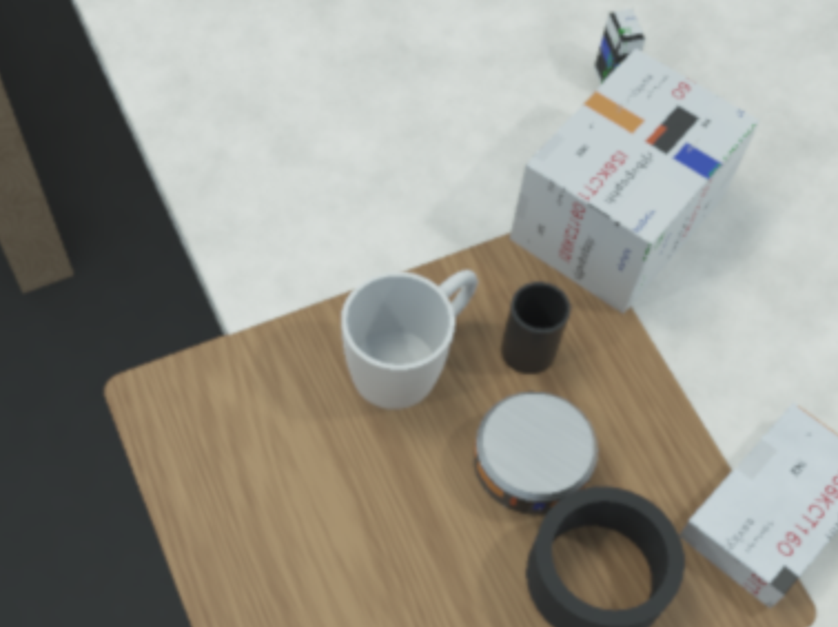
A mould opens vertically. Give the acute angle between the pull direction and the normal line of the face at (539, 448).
Roughly 0 deg
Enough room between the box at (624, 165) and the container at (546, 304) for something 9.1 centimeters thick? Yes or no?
No
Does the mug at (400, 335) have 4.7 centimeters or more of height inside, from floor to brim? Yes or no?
Yes
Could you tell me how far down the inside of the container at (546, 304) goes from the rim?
Roughly 5.9 centimeters
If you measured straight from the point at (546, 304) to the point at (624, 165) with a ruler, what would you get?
Roughly 11.4 centimeters
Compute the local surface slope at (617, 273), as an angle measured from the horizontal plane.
Roughly 90 deg
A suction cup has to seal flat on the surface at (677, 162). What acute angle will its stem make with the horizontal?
Roughly 90 deg
